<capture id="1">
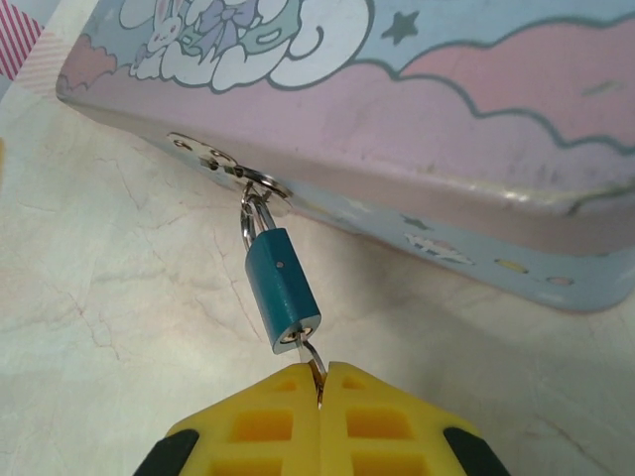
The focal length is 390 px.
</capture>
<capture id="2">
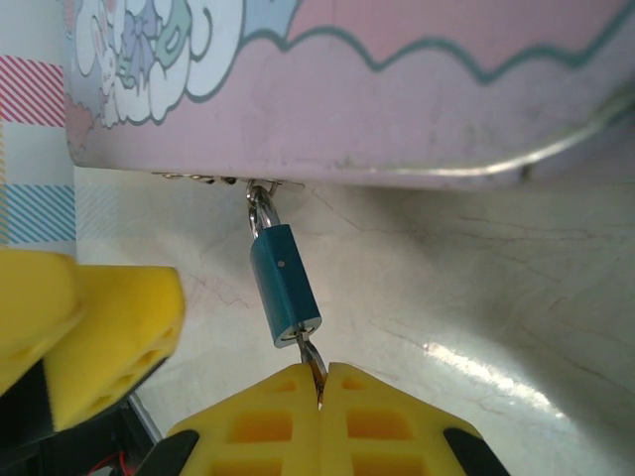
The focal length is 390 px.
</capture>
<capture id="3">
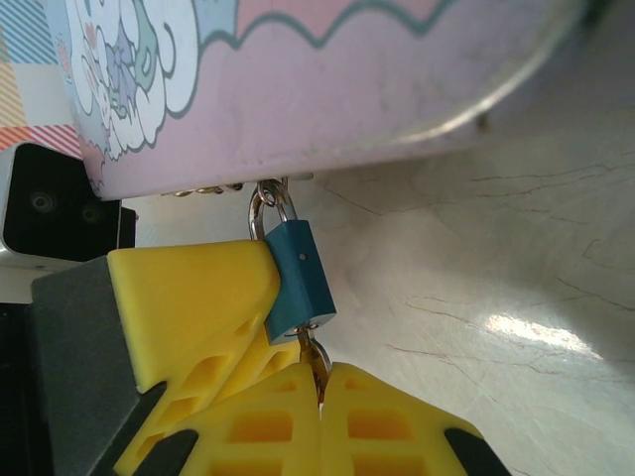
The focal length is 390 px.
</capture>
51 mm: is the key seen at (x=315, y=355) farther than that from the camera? Yes.
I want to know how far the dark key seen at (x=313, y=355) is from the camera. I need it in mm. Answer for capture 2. 87 mm.
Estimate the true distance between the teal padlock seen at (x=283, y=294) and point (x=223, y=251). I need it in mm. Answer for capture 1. 91 mm.
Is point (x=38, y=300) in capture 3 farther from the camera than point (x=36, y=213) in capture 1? No.
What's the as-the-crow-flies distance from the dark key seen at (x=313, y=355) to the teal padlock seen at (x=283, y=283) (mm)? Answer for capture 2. 18 mm.
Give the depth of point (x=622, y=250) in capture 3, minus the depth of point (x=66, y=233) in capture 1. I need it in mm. -183 mm.
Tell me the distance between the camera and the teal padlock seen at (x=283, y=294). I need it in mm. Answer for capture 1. 88 mm.
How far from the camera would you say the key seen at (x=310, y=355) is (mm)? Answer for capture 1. 93 mm.
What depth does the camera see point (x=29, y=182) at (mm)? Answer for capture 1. 334 mm.
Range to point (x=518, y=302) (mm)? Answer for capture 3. 100 mm.
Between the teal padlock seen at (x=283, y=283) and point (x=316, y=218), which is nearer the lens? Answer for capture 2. The teal padlock seen at (x=283, y=283).
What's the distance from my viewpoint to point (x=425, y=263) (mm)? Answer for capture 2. 117 mm.
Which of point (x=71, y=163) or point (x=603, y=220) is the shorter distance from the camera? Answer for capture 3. Point (x=603, y=220).
